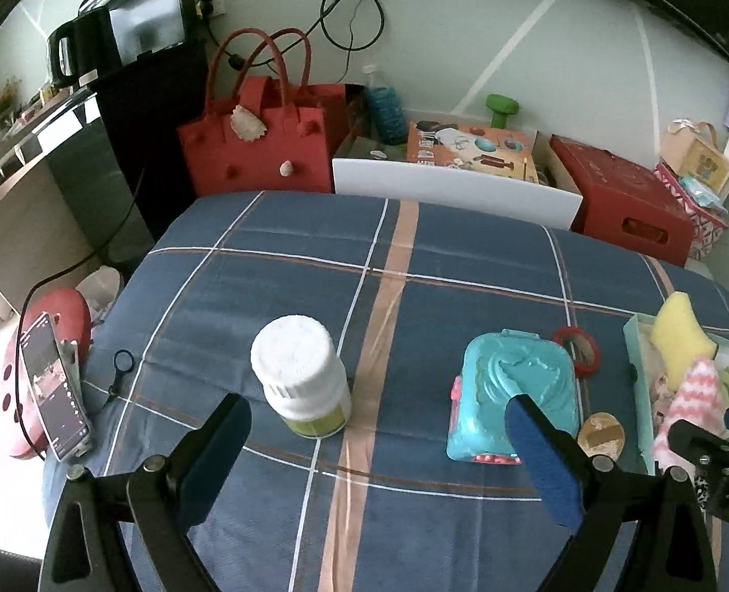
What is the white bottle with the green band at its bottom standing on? The blue checked tablecloth
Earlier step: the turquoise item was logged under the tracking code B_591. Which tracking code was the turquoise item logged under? The turquoise item was logged under B_591.
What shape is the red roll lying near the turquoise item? It is shaped like a ring.
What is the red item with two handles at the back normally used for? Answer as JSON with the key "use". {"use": "carrying personal belongings"}
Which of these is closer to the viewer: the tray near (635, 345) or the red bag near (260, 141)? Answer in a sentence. Between the tray near (635, 345) and the red bag near (260, 141), the one closer to the camera is the tray.
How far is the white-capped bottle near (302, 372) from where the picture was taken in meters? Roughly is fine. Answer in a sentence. The white-capped bottle near (302, 372) has a depth from the camera of 0.17 m.
